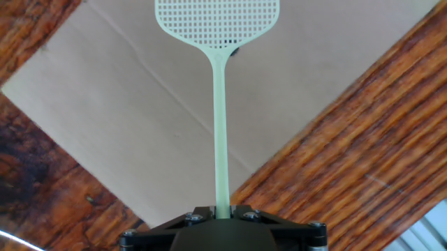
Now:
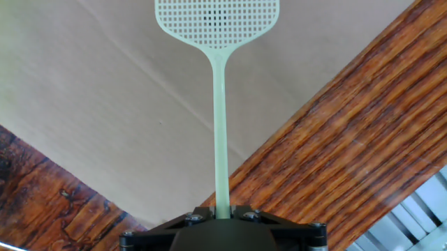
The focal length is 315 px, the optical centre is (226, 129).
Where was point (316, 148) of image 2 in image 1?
[320, 167]
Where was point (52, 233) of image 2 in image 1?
[73, 235]
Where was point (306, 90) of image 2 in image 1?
[309, 111]
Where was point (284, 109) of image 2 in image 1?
[289, 127]
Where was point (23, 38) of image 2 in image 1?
[69, 60]
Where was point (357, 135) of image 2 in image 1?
[361, 155]
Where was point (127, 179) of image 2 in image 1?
[145, 187]
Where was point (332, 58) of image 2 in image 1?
[333, 82]
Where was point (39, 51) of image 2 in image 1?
[81, 71]
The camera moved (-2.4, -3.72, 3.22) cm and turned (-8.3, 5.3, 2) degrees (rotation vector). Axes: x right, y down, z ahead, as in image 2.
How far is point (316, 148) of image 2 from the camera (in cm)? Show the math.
Match in image 1: (320, 167)
Lens distortion: small
Without the rotation = (320, 167) rotated by (8.3, -5.3, -2) degrees = (289, 118)
Shift in y = 118 - 148 = -30 px
Pixels from centre = 118 - 129 = -11 px
Depth = (focal length · move down - pixels from centre · move ahead) / shift = (315 · (-3.72) - (-11) · 3.22) / (-30) = (-1171.8 - (-35.42)) / (-30) = -1136.38 / (-30) = 37.9 cm
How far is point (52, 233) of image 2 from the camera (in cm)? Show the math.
Match in image 1: (73, 235)
Lens distortion: small
Without the rotation = (73, 235) rotated by (8.3, -5.3, -2) degrees = (45, 196)
Shift in y = 196 - 233 = -37 px
Pixels from centre = 196 - 129 = 67 px
Depth = (focal length · move down - pixels from centre · move ahead) / shift = (315 · (-3.72) - 67 · 3.22) / (-37) = (-1171.8 - 215.74) / (-37) = -1387.54 / (-37) = 37.5 cm
